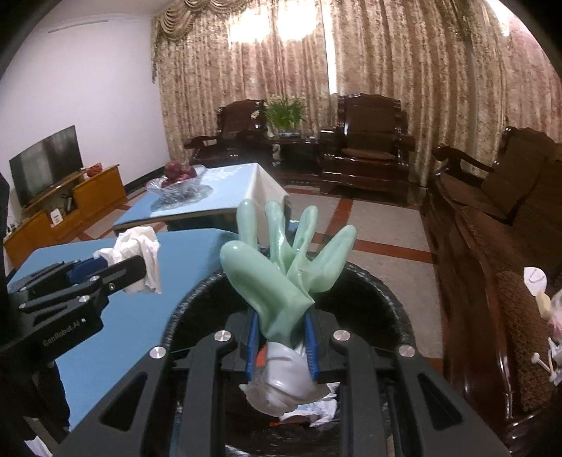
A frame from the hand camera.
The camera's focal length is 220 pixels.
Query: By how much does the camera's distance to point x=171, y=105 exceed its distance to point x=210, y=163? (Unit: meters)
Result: about 0.69 meters
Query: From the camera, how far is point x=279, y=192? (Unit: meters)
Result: about 1.14 meters
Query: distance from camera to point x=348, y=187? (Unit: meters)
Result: about 1.92 meters
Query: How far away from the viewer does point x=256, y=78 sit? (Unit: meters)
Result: about 2.23 meters
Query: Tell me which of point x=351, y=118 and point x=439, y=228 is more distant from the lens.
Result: point x=351, y=118
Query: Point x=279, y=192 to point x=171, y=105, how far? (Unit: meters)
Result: about 3.39 meters
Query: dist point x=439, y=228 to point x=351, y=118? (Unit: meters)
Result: about 1.59 meters
